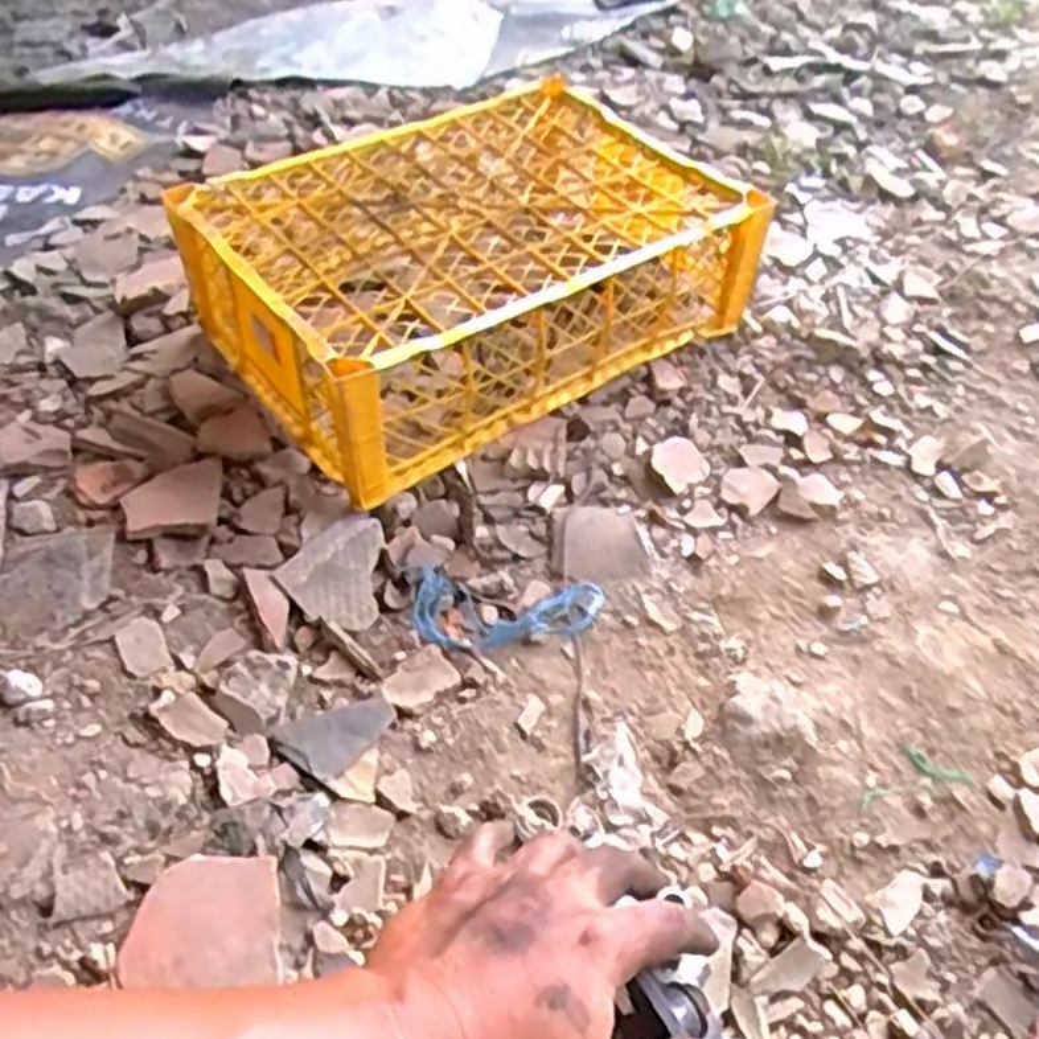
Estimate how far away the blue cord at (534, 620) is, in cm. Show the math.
Edge pixels: (412, 605), (594, 622)
Physical size: about 13.8 cm
Size in the image = sqrt((594 - 412)^2 + (622 - 605)^2) = 183 px
Focal length: about 940 px
Distance from the camera = focal length * physical size / size in the image = 940 * 13.8 / 183 = 70.9 cm
